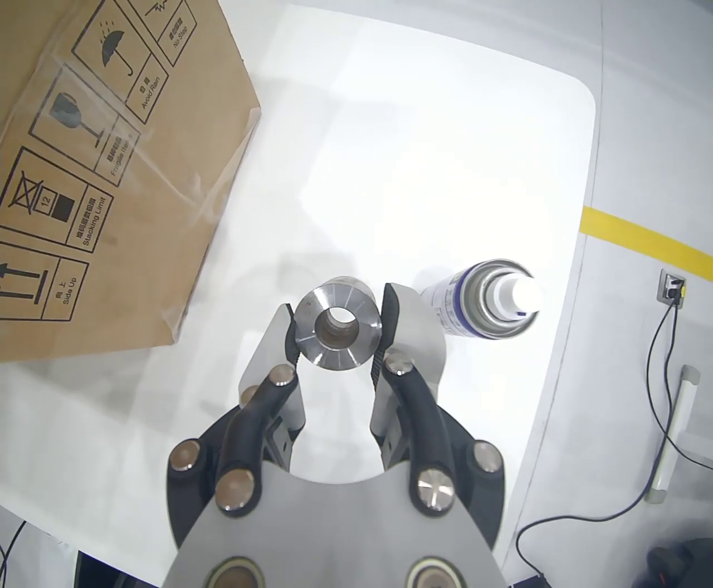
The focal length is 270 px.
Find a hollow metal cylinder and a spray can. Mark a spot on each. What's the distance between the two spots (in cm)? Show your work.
Hollow metal cylinder: at (335, 339), depth ~ 11.6 cm
Spray can: at (493, 299), depth ~ 13.2 cm
Gap in the image plane ~ 8.1 cm
Depth gap = 13.2 - 11.6 = 1.6 cm
Straight-line distance = sqrt(gap in the image plane**2 + depth gap**2) = sqrt(8.1**2 + 1.6**2) = 8.3 cm
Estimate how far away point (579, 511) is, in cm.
76.1
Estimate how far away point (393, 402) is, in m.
0.082
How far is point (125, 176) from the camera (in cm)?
14.5
